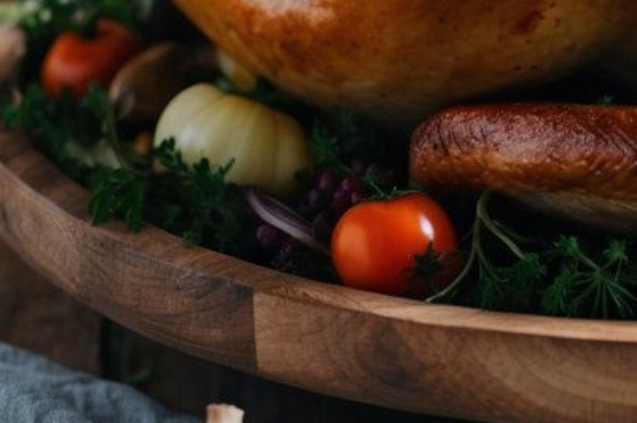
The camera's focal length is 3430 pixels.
For the red cherry tomato at (395, 245), the width is 0.04 m.
The red cherry tomato at (395, 245) has a depth from the camera of 1.20 m.
